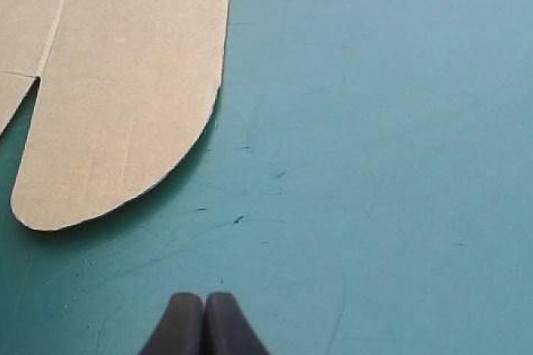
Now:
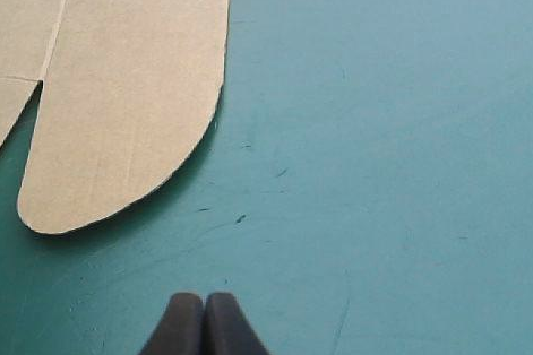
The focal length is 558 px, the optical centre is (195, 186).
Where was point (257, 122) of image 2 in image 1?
[255, 124]
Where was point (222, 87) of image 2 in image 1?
[220, 89]
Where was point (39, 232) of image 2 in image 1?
[32, 228]
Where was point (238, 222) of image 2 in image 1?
[235, 222]
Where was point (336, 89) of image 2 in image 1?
[335, 93]
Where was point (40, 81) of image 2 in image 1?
[37, 78]
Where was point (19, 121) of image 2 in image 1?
[15, 117]
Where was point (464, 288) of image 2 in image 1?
[459, 293]
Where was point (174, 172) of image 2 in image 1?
[170, 172]
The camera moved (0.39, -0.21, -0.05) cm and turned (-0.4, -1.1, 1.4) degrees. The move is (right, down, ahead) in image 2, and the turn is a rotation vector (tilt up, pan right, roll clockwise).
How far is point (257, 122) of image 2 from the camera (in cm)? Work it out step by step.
Match in image 1: (255, 124)
Lens distortion: small
Corrected for the turn = (255, 124) rotated by (0.4, 1.1, -1.4) degrees = (264, 118)
Parallax in x = 264 - 257 = 7 px, too small to triangulate
Estimated depth: about 27.8 cm
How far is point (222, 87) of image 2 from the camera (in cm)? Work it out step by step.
Match in image 1: (220, 89)
Lens distortion: small
Corrected for the turn = (220, 89) rotated by (0.4, 1.1, -1.4) degrees = (228, 84)
Parallax in x = 228 - 222 = 6 px, too small to triangulate
Estimated depth: about 29.2 cm
